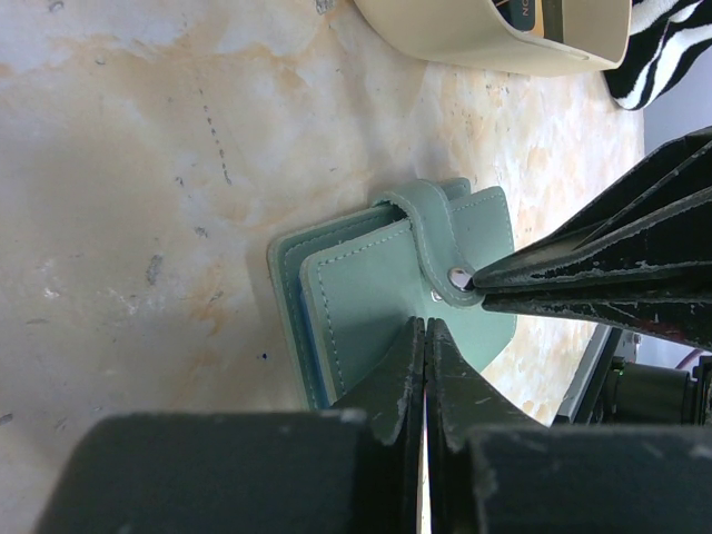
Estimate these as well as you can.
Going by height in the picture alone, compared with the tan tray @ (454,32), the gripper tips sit lower.
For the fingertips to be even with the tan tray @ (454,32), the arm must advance 5.5 cm.
